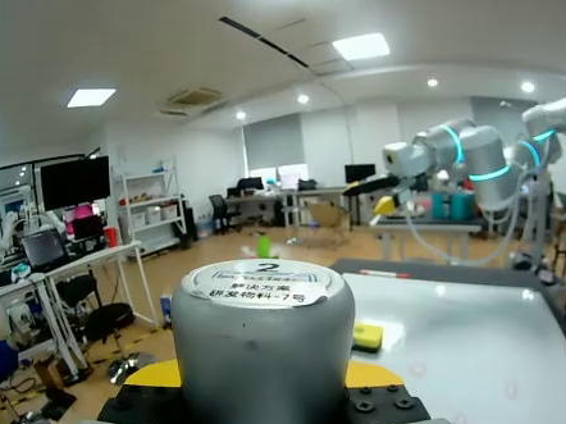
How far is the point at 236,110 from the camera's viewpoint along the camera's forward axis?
496.7 cm

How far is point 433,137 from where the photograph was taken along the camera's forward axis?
52.6 centimetres

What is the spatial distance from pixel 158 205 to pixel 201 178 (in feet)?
3.880

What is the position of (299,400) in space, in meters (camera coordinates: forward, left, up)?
(0.058, -0.005, -0.048)

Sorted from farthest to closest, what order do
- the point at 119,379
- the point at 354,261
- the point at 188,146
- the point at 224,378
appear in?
1. the point at 188,146
2. the point at 119,379
3. the point at 354,261
4. the point at 224,378

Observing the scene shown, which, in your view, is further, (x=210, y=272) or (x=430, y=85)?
(x=430, y=85)

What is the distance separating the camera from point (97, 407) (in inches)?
37.61

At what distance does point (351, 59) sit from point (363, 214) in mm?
2954

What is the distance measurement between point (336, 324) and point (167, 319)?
2197mm

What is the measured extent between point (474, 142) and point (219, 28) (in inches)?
102.00

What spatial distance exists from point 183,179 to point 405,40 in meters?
4.559

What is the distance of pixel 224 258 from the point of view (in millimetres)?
3824

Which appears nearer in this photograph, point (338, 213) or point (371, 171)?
point (338, 213)

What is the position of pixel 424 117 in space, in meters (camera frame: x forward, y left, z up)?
(4.411, -2.652, 1.850)

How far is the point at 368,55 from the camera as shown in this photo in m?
2.939

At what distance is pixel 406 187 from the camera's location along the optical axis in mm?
509

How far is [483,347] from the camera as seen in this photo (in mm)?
325

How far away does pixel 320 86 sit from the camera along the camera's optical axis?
4.131 meters

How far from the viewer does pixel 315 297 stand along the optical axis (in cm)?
6.5

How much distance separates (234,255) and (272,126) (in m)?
3.196

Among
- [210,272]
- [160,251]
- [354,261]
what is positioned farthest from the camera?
[160,251]

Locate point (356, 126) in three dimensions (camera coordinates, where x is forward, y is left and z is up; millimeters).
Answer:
(5043, -1446, 1712)

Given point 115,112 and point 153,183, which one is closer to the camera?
point 115,112
